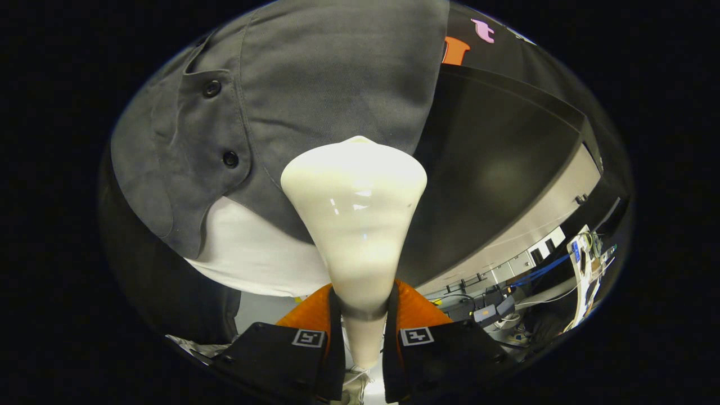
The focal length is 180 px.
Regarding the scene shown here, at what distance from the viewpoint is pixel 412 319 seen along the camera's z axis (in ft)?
0.271

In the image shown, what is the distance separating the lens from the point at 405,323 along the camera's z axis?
3.14 inches

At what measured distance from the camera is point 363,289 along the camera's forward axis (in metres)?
0.110

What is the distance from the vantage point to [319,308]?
0.097m

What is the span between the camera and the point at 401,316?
8.7cm

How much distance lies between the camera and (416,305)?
0.325 feet

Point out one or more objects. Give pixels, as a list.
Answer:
- garment steamer (354, 224)
- grey shirt (315, 85)
- white undergarment (247, 253)

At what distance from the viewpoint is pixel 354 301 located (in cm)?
10.9
